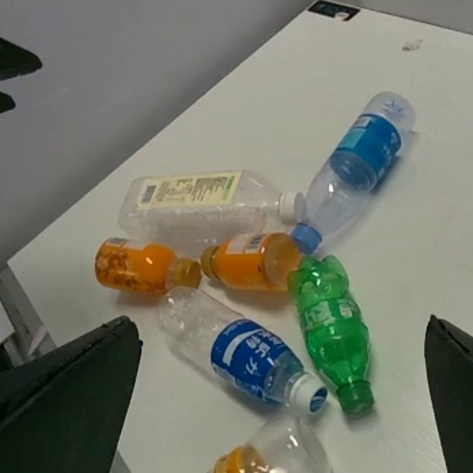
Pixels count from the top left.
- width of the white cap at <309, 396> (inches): 1.2
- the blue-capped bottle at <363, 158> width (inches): 2.4
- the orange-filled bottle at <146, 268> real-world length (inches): 5.0
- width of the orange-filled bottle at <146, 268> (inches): 2.3
